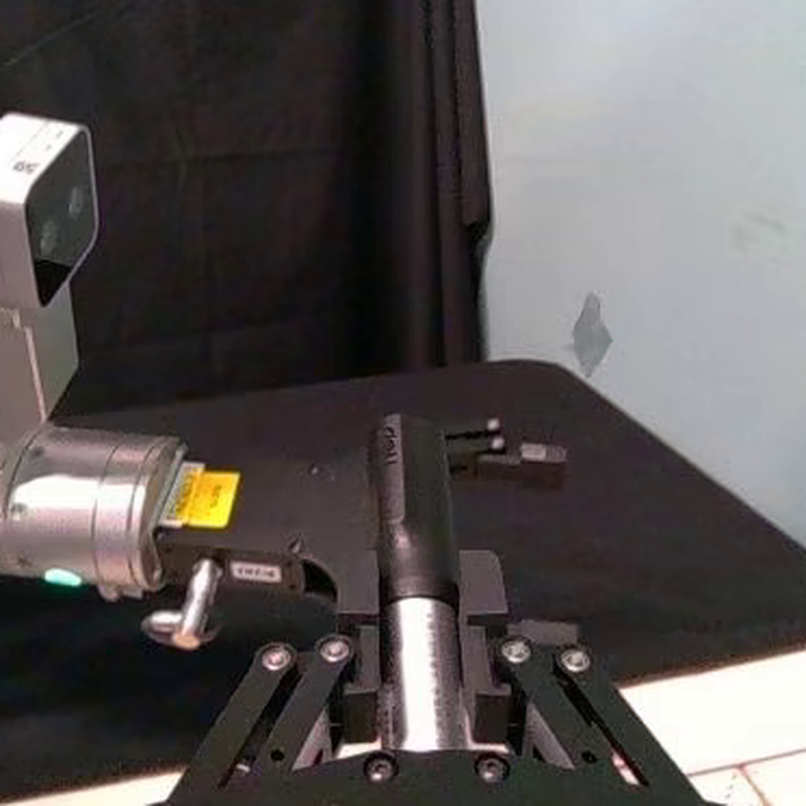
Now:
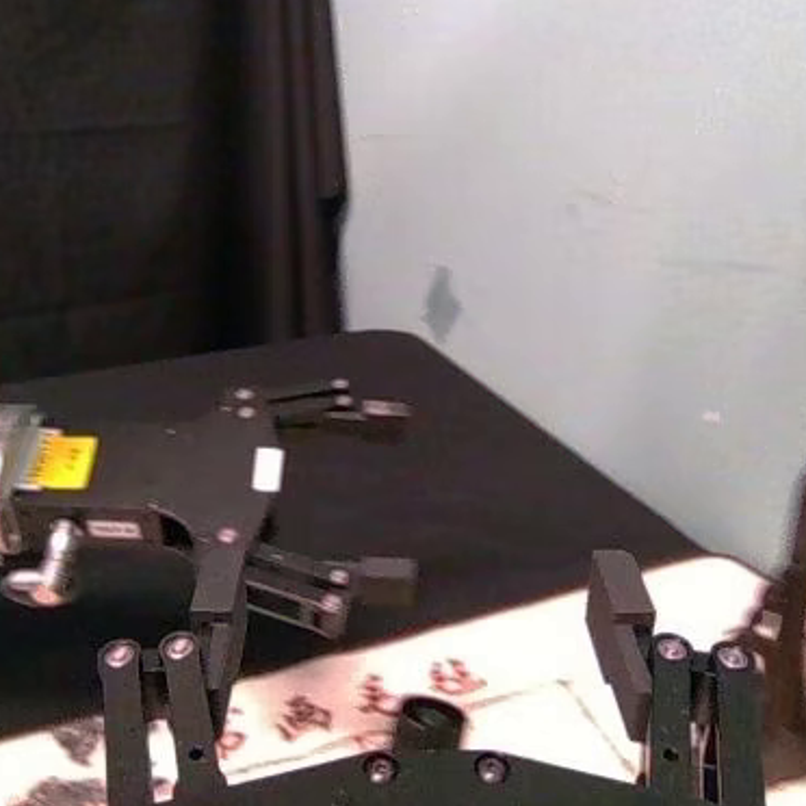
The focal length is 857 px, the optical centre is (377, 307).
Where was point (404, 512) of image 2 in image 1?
[554, 559]
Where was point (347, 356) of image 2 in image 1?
[491, 388]
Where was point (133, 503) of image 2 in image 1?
[274, 546]
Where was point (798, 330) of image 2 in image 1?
out of view
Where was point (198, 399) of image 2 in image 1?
[339, 433]
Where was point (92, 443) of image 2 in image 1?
[234, 479]
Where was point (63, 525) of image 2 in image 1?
[205, 565]
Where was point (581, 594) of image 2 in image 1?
[758, 664]
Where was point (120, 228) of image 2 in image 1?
[263, 253]
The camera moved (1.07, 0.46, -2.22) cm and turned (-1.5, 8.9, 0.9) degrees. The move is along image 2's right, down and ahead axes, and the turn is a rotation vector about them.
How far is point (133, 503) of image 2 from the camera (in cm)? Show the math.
In image 1: (274, 546)
Lens distortion: small
Corrected for the turn = (274, 546) rotated by (1.5, -8.9, -0.9) degrees = (140, 532)
Parallax in y = 532 - 503 = 29 px
Pixels from centre = 532 - 307 = 225 px
Depth = (focal length * move down - pixels from centre * move ahead) / parallax = (857 * 0.46 - 225 * (-2.22)) / 29 = (394.22 - (-499.5)) / 29 = 893.72 / 29 = 30.8 cm
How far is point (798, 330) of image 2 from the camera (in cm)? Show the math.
In image 1: out of view, so can't triangulate
Depth by eye ~ 43.9 cm
